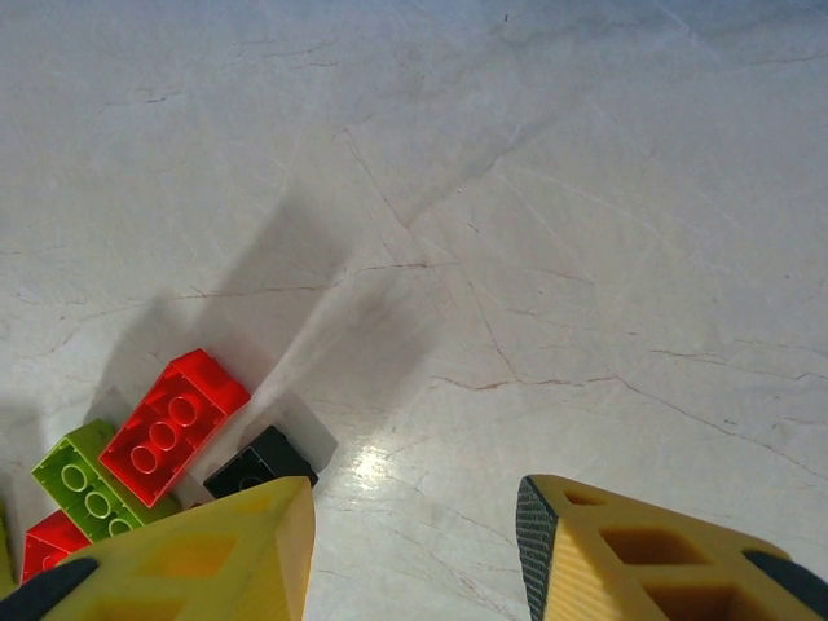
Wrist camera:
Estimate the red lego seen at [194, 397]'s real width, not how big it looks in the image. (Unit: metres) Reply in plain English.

The real width of the red lego seen at [194, 397] is roughly 0.031 metres.

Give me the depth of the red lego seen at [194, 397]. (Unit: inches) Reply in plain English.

The distance between the lens and the red lego seen at [194, 397] is 8.0 inches.

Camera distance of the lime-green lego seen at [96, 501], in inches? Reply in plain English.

The lime-green lego seen at [96, 501] is at a depth of 9.0 inches.

